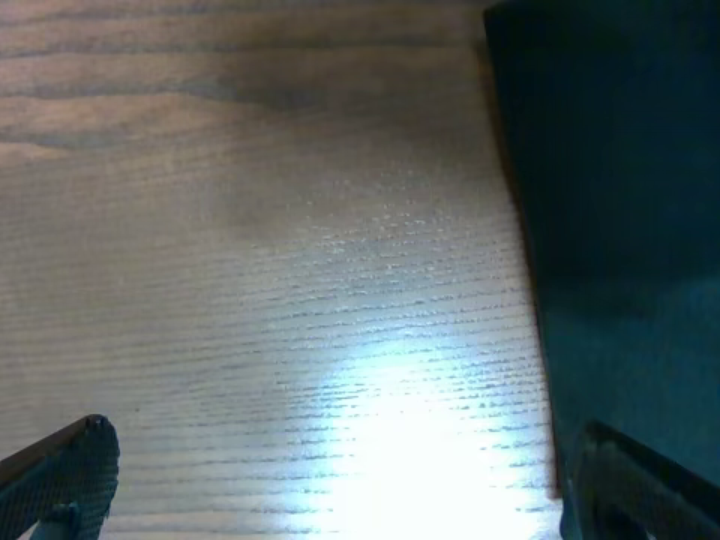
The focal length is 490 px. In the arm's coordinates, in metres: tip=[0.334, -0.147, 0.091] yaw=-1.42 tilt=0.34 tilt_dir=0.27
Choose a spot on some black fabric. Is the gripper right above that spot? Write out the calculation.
Black fabric: pixel (654, 90)
Going straight down, the gripper lands at: (345, 325)
Gap right in the picture ≈ 0.111 m
Gap up in the picture ≈ 0.089 m
Picture right, in the arm's axes = (cos(yaw), sin(yaw)) = (cos(-1.42), sin(-1.42)) = (0.150, -0.989)
Picture up, in the arm's axes = (-sin(yaw), cos(yaw)) = (0.989, 0.150)
Move = gap right * picture right + gap up * picture up = 0.111 * (0.150, -0.989) + 0.089 * (0.989, 0.150) = (0.105, -0.096) m
New position = tip + move = (0.334, -0.147) + (0.105, -0.096) = (0.439, -0.243) m
Length of the move = sqrt(0.105^2 + (-0.096)^2) = 0.142 m
Lined up (within 0.02 m)? 0.142 >= 0.02, so no
